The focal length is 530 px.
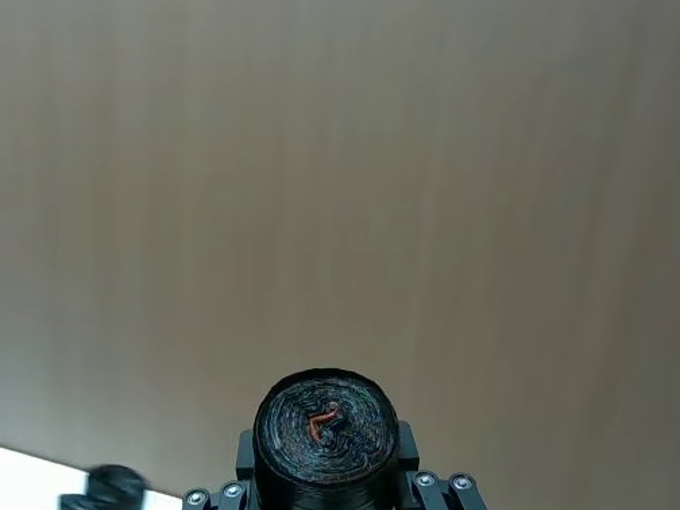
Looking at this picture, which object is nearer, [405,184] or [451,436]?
[405,184]

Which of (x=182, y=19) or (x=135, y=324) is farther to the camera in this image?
(x=135, y=324)

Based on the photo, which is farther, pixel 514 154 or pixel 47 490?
pixel 47 490

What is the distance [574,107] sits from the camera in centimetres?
39.2

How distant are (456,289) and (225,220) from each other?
20.7 cm

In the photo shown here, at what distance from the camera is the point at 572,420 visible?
443 millimetres

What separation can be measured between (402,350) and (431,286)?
0.205ft

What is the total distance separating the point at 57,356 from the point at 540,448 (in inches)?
19.10

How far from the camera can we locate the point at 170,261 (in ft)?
1.612

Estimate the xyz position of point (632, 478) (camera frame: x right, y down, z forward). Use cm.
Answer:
(24.3, 18.6, 44.3)

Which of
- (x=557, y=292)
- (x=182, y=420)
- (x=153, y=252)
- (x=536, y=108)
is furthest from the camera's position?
(x=182, y=420)

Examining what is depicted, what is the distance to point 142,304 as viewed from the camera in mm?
509

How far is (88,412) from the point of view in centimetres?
55.3

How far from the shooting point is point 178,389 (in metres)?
0.521

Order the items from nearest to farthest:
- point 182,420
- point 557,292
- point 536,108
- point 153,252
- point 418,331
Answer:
point 536,108
point 557,292
point 418,331
point 153,252
point 182,420

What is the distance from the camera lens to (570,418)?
0.443 metres

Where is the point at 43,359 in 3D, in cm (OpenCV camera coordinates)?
(-31.9, 11.3, 55.1)

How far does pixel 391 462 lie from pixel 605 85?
351 mm

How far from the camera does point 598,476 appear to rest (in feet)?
1.472

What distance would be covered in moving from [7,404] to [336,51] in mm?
523

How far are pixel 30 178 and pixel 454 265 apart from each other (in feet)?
1.344

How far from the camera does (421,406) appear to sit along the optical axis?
1.538 feet

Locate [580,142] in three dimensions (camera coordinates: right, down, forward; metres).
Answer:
(0.174, -0.081, 0.396)
